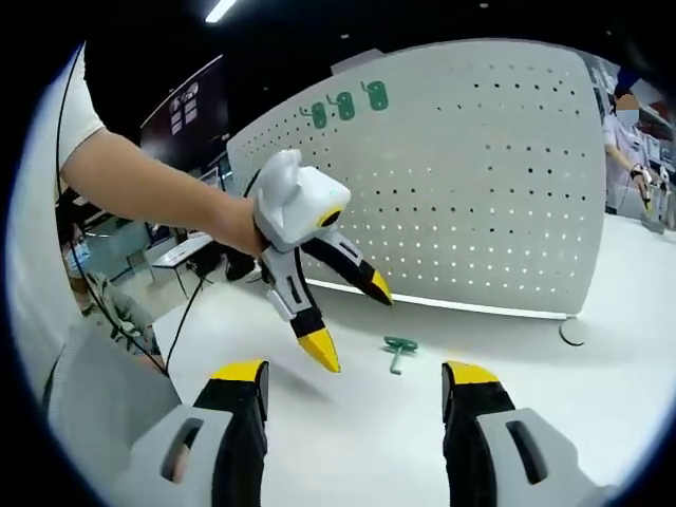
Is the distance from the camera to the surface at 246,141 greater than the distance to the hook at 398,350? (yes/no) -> yes
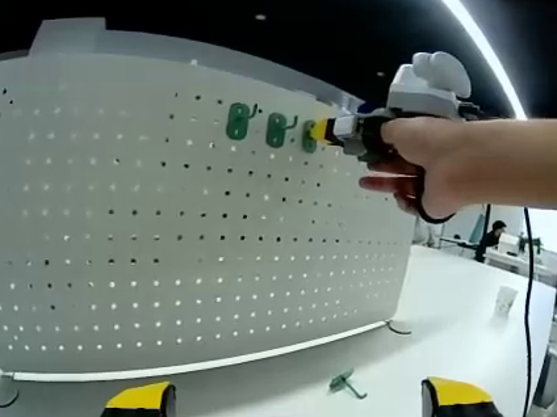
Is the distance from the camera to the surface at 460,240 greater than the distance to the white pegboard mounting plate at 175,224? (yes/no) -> yes
